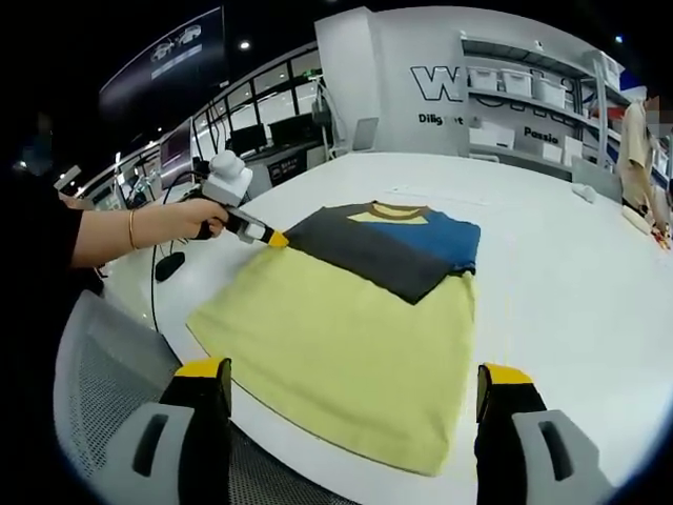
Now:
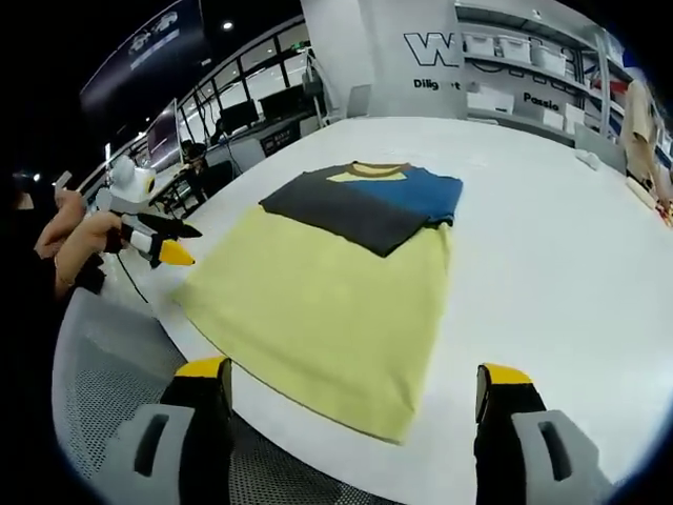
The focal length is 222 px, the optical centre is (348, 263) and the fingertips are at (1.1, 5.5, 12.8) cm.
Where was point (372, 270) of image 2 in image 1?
[401, 317]
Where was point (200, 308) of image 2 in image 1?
[214, 337]
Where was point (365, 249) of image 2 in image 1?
[393, 295]
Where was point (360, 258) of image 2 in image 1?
[388, 303]
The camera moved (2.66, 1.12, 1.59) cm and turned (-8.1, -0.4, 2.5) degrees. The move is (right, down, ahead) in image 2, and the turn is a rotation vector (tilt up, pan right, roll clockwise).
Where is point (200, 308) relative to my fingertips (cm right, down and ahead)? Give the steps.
Same point in image 1: (214, 337)
Lens distortion: too large to triangulate
Depth ≈ 26.3 cm
Right of the camera ≈ -21.4 cm
Down from the camera ≈ 6.5 cm
Offset = (right, down, depth) - fingertips = (-21.4, 6.5, 26.3) - (1.1, 5.5, 12.8) = (-22.5, 1.0, 13.5) cm
Would the fingertips close on that exact spot? no
